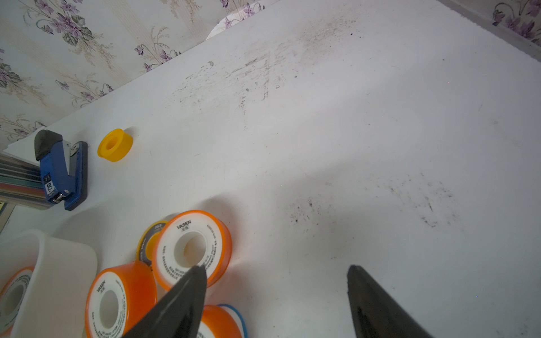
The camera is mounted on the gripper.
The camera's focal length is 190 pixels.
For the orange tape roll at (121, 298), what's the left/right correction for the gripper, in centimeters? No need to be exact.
14 cm left.
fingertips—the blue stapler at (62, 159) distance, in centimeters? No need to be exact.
44 cm.
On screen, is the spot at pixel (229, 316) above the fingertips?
No.
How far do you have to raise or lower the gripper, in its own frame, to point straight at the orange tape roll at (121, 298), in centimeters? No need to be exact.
9 cm down.
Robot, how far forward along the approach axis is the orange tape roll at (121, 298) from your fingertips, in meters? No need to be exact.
0.04 m.
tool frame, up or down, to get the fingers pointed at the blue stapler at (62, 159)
Down.
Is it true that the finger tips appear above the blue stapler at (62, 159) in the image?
No.
